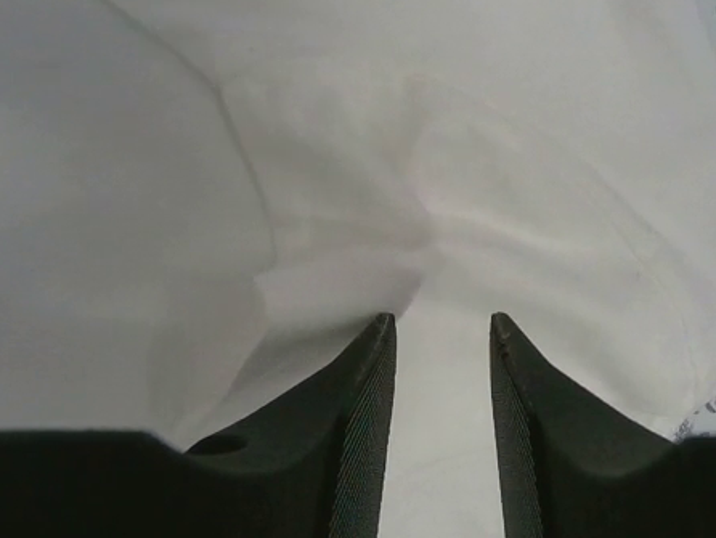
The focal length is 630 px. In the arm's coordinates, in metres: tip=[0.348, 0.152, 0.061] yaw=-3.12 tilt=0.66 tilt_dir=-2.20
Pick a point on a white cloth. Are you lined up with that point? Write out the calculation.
White cloth: at (487, 114)
Going straight down, the gripper lands at: (378, 263)
Gap right in the picture: about 0.033 m
Gap up in the picture: about 0.042 m
Picture right, in the arm's axes = (cos(yaw), sin(yaw)) = (cos(-3.12), sin(-3.12)) = (-1.000, -0.022)
Picture up, in the arm's axes = (-sin(yaw), cos(yaw)) = (0.022, -1.000)
Move = gap right * picture right + gap up * picture up = 0.033 * (-1.000, -0.022) + 0.042 * (0.022, -1.000) = (-0.032, -0.043) m
New position = tip + move = (0.348, 0.152) + (-0.032, -0.043) = (0.316, 0.109) m
Length of the move = sqrt((-0.032)^2 + (-0.043)^2) = 0.054 m
Lined up (within 0.02 m)? 0.054 >= 0.02, so no
